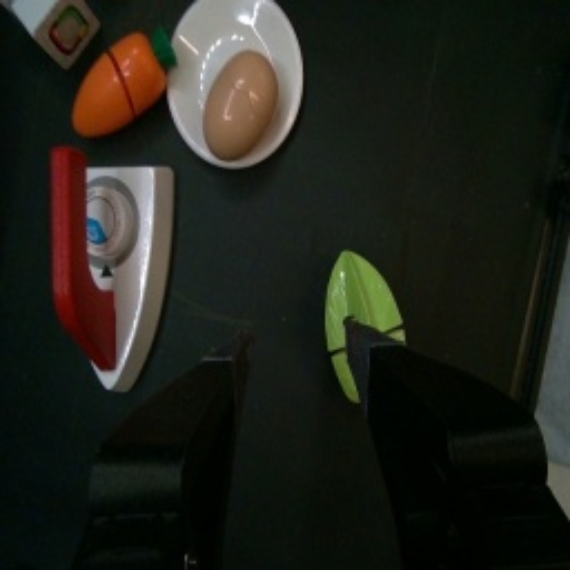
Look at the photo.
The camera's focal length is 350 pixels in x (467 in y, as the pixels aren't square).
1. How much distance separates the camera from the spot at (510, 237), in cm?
approx. 27.6 cm
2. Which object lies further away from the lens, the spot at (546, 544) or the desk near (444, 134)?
the desk near (444, 134)
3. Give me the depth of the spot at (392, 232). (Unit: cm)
approx. 27.3 cm
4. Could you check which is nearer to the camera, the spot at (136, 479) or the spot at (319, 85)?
the spot at (136, 479)
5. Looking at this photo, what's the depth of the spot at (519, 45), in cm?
approx. 27.8 cm
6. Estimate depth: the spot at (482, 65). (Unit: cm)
approx. 27.8 cm
